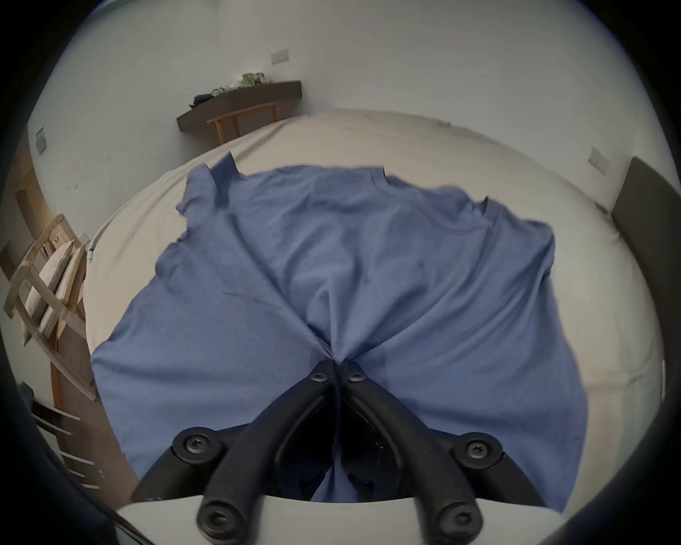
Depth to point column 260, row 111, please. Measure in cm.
It's about 92.5 cm away.
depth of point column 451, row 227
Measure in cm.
Close to 19.3 cm.
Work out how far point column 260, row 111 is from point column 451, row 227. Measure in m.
Approximately 1.351 m.
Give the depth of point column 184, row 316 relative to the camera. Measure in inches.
The camera is 5.3 in from point column 184, row 316.
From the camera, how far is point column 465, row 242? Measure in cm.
17.6 cm.
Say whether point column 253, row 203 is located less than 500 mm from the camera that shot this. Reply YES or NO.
YES.
